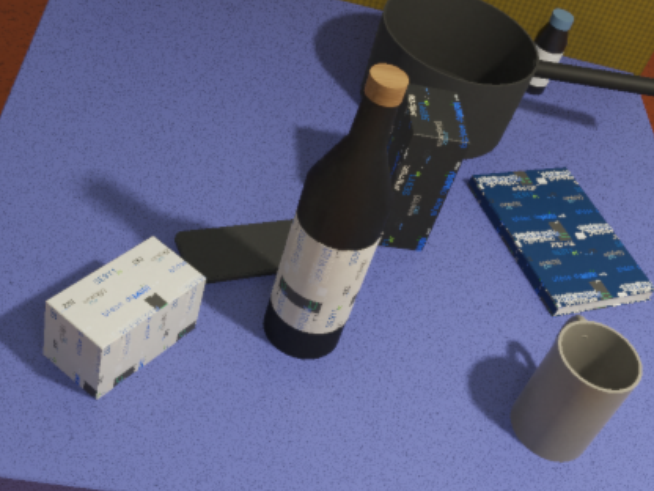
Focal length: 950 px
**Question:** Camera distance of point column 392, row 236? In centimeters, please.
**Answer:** 101.9 cm

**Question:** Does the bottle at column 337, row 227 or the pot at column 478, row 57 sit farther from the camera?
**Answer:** the pot

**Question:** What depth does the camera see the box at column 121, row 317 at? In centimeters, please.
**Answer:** 78.8 cm

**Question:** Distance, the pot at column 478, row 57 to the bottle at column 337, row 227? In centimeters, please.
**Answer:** 58.0 cm

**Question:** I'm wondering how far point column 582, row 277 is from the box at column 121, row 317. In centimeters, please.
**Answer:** 52.4 cm

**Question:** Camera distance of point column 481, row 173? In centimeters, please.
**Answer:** 116.5 cm

